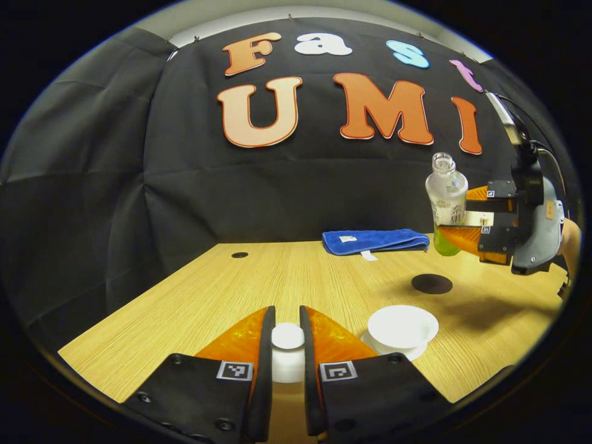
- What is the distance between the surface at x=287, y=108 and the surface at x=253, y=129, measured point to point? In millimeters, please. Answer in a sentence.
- Measured point to point, the surface at x=287, y=108 and the surface at x=253, y=129 are 150 millimeters apart.
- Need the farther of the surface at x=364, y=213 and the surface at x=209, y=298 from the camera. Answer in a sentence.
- Of the two, the surface at x=364, y=213 and the surface at x=209, y=298, the farther is the surface at x=364, y=213.
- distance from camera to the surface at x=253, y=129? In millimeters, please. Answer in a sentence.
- The surface at x=253, y=129 has a depth from the camera of 605 millimeters.
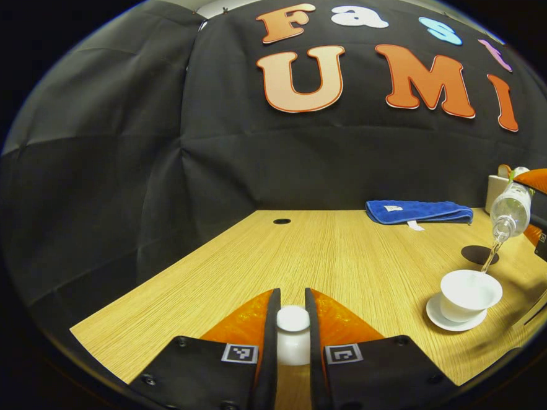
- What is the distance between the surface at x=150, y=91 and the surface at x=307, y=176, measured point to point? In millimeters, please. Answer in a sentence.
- Measured point to point, the surface at x=150, y=91 and the surface at x=307, y=176 are 670 millimeters apart.
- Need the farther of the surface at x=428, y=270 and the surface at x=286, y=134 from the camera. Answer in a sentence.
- Of the two, the surface at x=428, y=270 and the surface at x=286, y=134, the farther is the surface at x=286, y=134.
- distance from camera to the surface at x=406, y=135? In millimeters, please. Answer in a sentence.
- The surface at x=406, y=135 has a depth from the camera of 516 millimeters.
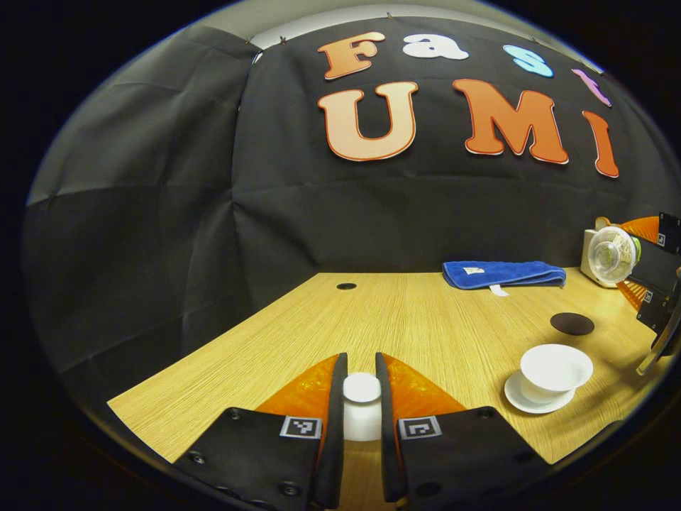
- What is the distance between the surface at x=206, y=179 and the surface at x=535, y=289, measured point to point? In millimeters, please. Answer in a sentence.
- Measured point to point, the surface at x=206, y=179 and the surface at x=535, y=289 are 992 millimeters apart.
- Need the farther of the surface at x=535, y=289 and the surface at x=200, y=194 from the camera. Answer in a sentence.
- Of the two, the surface at x=535, y=289 and the surface at x=200, y=194, the farther is the surface at x=200, y=194.
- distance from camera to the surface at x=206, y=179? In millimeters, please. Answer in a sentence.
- The surface at x=206, y=179 has a depth from the camera of 571 millimeters.
